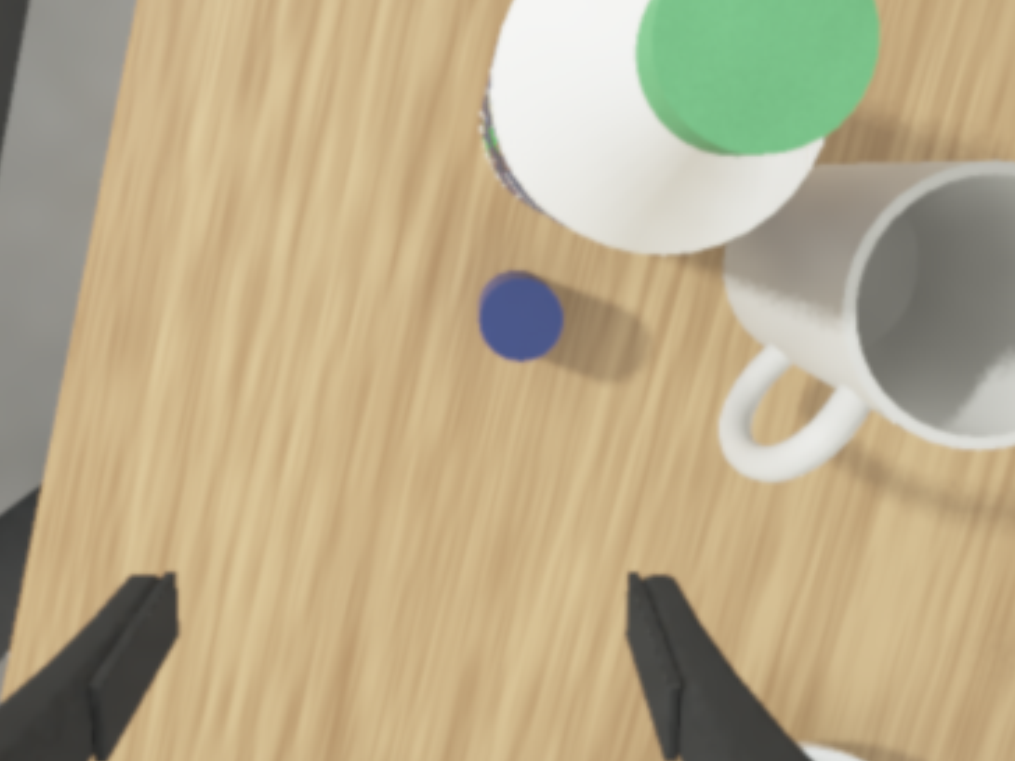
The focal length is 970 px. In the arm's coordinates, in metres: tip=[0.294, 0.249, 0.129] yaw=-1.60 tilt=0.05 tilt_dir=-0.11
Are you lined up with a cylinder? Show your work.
Cylinder: at (520, 316)
Where the gripper would land: (435, 370)
Gap right in the image ≈ 0.027 m
Gap up in the image ≈ 0.024 m
Image right, in the arm's axes = (cos(yaw), sin(yaw)) = (cos(-1.60), sin(-1.60)) = (-0.029, -1.000)
Image up, in the arm's axes = (-sin(yaw), cos(yaw)) = (1.000, -0.029)
Move = gap right * image right + gap up * image up = 0.027 * (-0.029, -1.000) + 0.024 * (1.000, -0.029) = (0.023, -0.028) m
Goal = tip + move = (0.294, 0.249) + (0.023, -0.028) = (0.317, 0.221) m
Distance to move = sqrt(0.023^2 + (-0.028)^2) = 0.036 m
Lined up (within 0.02 m)? 0.036 >= 0.02, so no
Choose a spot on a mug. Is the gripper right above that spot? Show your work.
Mug: at (938, 305)
Where the gripper would land: (435, 370)
Gap right in the image ≈ 0.167 m
Gap up in the image ≈ 0.028 m
Image right, in the arm's axes = (cos(yaw), sin(yaw)) = (cos(-1.60), sin(-1.60)) = (-0.029, -1.000)
Image up, in the arm's axes = (-sin(yaw), cos(yaw)) = (1.000, -0.029)
Move = gap right * image right + gap up * image up = 0.167 * (-0.029, -1.000) + 0.028 * (1.000, -0.029) = (0.023, -0.168) m
Goal = tip + move = (0.294, 0.249) + (0.023, -0.168) = (0.317, 0.081) m
Distance to move = sqrt(0.023^2 + (-0.168)^2) = 0.170 m
Lined up (within 0.02 m)? 0.170 >= 0.02, so no
